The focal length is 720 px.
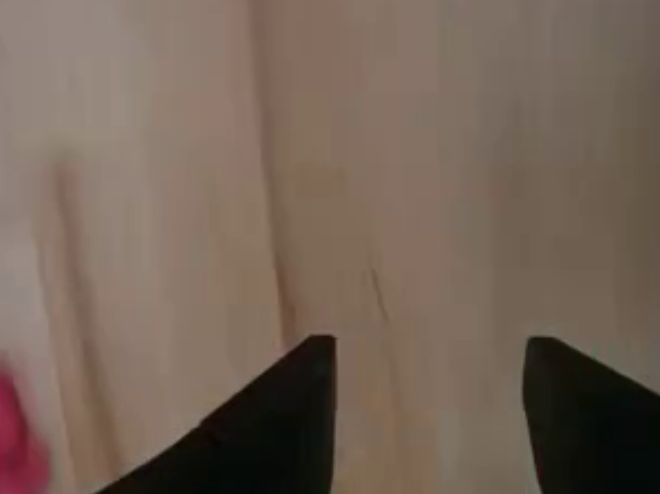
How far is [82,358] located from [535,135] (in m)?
0.171

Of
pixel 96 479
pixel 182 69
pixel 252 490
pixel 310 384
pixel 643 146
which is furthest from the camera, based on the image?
pixel 96 479

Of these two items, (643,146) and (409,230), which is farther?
(409,230)

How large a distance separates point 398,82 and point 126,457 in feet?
0.528

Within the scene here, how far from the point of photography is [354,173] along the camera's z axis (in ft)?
0.660

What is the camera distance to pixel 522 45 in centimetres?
17.7

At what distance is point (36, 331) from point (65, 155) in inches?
2.59

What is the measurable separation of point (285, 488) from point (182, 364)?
6.87 inches

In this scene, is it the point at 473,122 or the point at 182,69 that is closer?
the point at 473,122

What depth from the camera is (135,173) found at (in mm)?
231

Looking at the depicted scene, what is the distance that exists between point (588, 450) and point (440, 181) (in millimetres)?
118

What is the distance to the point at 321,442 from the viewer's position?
9.1 centimetres

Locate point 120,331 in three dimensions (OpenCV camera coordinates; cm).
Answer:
(-7.0, 2.9, 24.5)

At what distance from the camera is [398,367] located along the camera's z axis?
206mm

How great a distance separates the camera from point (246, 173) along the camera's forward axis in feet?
0.705

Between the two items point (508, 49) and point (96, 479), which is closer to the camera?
point (508, 49)

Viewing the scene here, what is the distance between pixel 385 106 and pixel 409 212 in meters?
0.030

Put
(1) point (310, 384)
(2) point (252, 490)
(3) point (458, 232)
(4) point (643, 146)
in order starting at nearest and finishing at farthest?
(2) point (252, 490) → (1) point (310, 384) → (4) point (643, 146) → (3) point (458, 232)

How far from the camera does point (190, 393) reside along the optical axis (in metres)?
0.238

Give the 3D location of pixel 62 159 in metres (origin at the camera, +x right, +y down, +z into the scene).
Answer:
(-0.088, -0.029, 0.242)

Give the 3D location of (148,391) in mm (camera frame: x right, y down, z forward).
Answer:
(-61, 49, 245)

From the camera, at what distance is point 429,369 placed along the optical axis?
7.97 inches

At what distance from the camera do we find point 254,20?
0.205 meters
